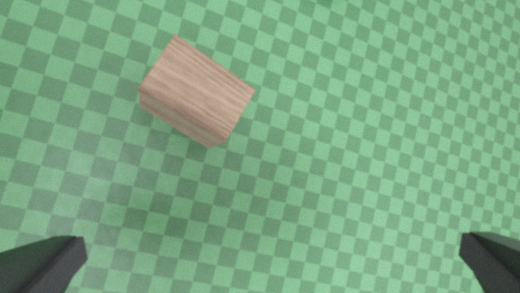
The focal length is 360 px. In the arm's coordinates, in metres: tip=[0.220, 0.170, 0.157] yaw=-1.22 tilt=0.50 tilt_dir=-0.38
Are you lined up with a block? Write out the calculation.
Block: at (194, 93)
Where the gripper would land: (189, 200)
Gap right in the image ≈ -0.004 m
Gap up in the image ≈ 0.070 m
Image right, in the arm's axes = (cos(yaw), sin(yaw)) = (cos(-1.22), sin(-1.22)) = (0.344, -0.939)
Image up, in the arm's axes = (-sin(yaw), cos(yaw)) = (0.939, 0.344)
Move = gap right × image right + gap up × image up = -0.004 × (0.344, -0.939) + 0.070 × (0.939, 0.344) = (0.064, 0.028) m
Target = tip + move = (0.220, 0.170) + (0.064, 0.028) = (0.284, 0.198) m
Length of the move = √(0.064² + 0.028²) = 0.070 m
Lined up (within 0.02 m)? 0.070 ≥ 0.02, so no
